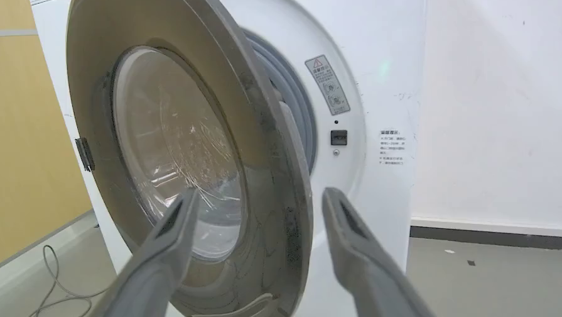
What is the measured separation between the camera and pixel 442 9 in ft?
2.601

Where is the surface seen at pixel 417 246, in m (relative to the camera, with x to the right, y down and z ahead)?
(0.423, 0.274, 0.974)

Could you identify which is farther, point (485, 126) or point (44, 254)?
point (44, 254)

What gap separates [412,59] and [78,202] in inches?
50.53

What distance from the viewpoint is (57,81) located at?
1.772 feet

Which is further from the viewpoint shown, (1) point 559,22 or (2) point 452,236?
(2) point 452,236

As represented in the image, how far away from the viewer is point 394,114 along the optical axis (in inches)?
15.83

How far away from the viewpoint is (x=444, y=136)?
0.886m

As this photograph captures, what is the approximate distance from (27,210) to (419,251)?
4.294 ft

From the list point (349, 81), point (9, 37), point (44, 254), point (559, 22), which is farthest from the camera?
point (44, 254)

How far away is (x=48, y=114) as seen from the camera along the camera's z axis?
3.423ft

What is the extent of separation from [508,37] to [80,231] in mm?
1543

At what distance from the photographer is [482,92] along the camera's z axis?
32.57 inches

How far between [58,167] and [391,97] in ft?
3.929

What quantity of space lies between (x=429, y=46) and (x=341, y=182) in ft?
1.812

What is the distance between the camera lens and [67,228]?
112.8 centimetres

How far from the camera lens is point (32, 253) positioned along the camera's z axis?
1.001 meters

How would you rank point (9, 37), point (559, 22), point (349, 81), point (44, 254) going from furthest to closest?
1. point (44, 254)
2. point (9, 37)
3. point (559, 22)
4. point (349, 81)

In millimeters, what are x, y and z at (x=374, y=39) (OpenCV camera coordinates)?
(110, -139, 382)

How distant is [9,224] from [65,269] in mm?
237

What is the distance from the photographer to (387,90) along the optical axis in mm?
395

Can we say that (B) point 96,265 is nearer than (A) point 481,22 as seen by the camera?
No

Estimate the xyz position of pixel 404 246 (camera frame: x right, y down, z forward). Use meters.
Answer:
(0.182, 0.130, 0.460)
